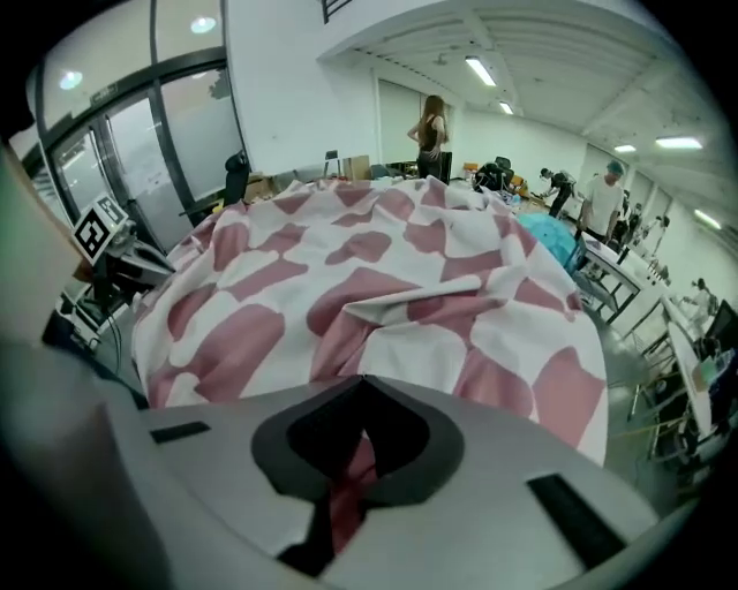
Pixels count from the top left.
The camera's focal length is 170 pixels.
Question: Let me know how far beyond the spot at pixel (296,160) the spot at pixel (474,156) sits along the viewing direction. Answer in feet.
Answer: 7.8 feet.

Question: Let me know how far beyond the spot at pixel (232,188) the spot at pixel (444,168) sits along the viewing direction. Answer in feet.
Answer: 9.4 feet.

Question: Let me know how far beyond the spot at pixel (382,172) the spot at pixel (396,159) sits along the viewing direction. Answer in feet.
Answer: 1.7 feet.

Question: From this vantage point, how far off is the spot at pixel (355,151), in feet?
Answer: 8.4 feet.

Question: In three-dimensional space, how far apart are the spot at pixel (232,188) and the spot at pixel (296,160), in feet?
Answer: 4.2 feet.

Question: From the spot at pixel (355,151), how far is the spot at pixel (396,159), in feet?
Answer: 4.6 feet.

